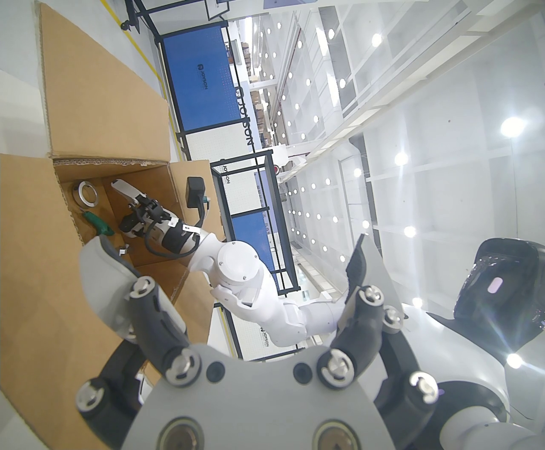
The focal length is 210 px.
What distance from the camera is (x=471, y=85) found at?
9.425 feet

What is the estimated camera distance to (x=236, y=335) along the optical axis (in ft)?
10.763

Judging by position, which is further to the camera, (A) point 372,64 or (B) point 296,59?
(B) point 296,59

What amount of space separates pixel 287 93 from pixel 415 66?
3.324 meters

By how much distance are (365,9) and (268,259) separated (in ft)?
15.724

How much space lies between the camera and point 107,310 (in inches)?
2.99

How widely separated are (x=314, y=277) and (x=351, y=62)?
5389mm

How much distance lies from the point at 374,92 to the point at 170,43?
3.711m

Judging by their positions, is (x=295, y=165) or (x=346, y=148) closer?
(x=346, y=148)

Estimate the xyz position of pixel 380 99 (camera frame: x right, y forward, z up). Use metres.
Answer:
(2.230, 3.640, 2.379)

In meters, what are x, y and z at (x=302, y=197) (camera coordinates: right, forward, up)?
(1.404, 6.771, 1.037)

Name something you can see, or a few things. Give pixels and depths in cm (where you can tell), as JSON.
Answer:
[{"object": "silver metal ring", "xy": [87, 193]}, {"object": "green-handled hex key", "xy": [98, 222], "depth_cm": 38.7}]

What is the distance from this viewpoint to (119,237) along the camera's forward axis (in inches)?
18.17

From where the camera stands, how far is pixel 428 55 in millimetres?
2855

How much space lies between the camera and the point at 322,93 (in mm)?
4715

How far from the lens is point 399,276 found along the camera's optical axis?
459.4 centimetres

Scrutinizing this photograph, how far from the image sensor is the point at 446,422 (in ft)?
0.893

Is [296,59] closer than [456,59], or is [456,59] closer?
[456,59]
